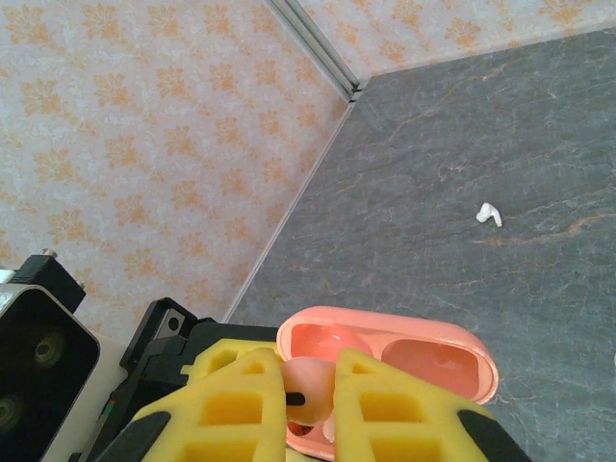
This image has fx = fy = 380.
distant one of the spot at (x=143, y=282), the grey table near (x=539, y=115): The spot at (x=143, y=282)
the white earbud near (x=489, y=214) distance from viewpoint: 0.426 metres
the spot at (x=496, y=309) or the spot at (x=313, y=117) in front: The spot at (x=496, y=309)
the spot at (x=525, y=392) range from camera: 0.324 metres
the spot at (x=397, y=403) depth estimate: 0.071 metres
